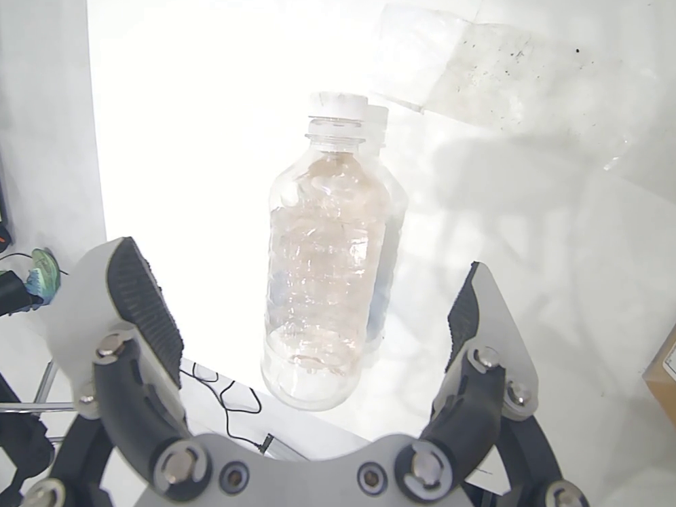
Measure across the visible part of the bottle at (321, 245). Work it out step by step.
True size: about 17.2 cm
Edge pixels: (294, 407), (347, 94)
Size in pixels = sqrt((347 - 294)^2 + (407 - 94)^2) = 317 px
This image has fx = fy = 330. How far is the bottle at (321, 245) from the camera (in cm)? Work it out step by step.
Distance from the camera = focal length * true size / size in pixels = 330 * 17.2 / 317 = 17.9 cm
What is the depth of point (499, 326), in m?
0.100
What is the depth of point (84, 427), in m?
0.077
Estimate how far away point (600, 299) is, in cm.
16.9
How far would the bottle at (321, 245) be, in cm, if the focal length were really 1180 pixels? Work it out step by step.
Distance from the camera = focal length * true size / size in pixels = 1180 * 17.2 / 317 = 64.0 cm
